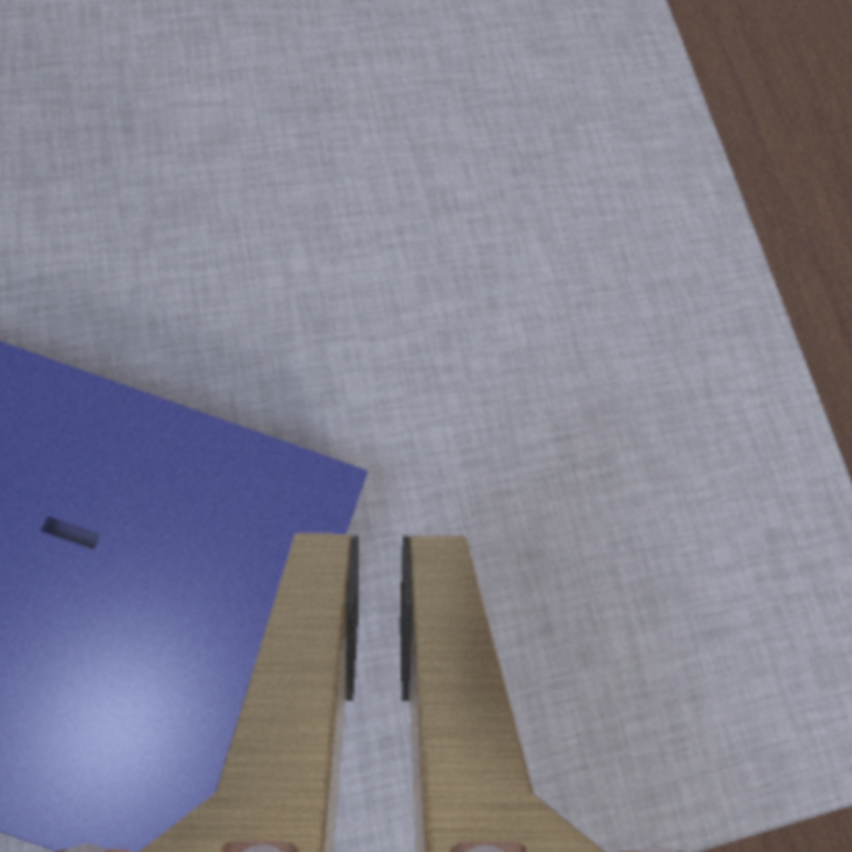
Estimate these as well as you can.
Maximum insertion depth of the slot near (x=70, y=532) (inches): 0.4
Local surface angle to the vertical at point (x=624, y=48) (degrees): 90
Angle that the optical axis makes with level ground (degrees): 74
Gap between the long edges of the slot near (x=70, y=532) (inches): 0.2
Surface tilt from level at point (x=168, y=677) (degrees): 0
